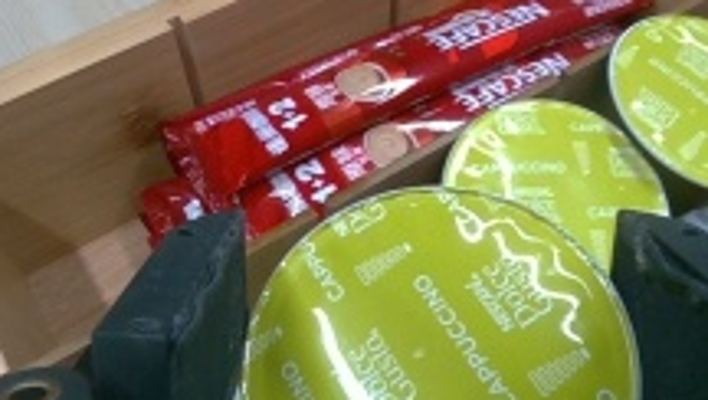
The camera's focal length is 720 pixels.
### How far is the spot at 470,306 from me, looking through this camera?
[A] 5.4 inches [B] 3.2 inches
[B]

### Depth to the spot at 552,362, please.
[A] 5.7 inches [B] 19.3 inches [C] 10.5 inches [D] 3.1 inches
[D]

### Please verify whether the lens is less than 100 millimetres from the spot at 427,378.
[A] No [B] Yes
[B]

